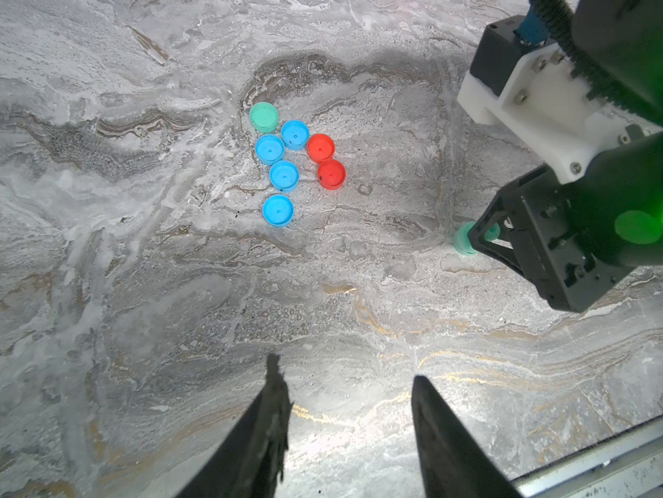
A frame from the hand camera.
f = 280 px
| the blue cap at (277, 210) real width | 1 inch |
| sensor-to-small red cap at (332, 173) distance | 10 inches |
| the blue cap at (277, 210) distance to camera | 10 inches |
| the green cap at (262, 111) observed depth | 10 inches |
